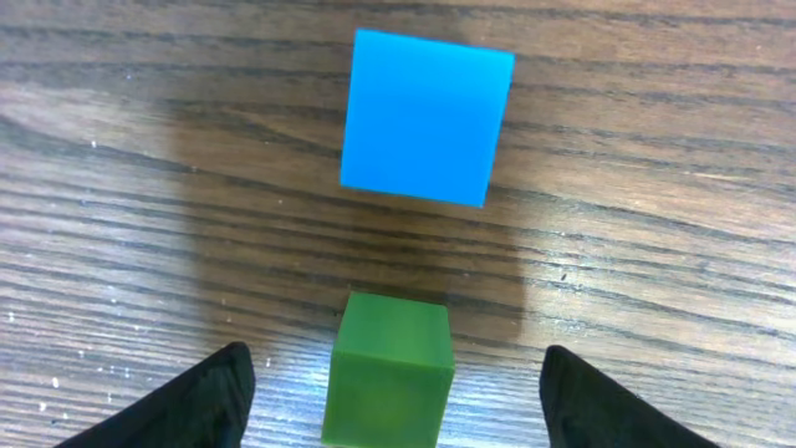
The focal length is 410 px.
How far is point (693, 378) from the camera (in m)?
0.113
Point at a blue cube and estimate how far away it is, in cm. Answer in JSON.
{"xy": [427, 115], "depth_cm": 6.7}
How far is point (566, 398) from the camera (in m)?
0.074
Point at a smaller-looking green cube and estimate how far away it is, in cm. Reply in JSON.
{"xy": [391, 371], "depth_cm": 8.3}
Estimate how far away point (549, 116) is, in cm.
9.2
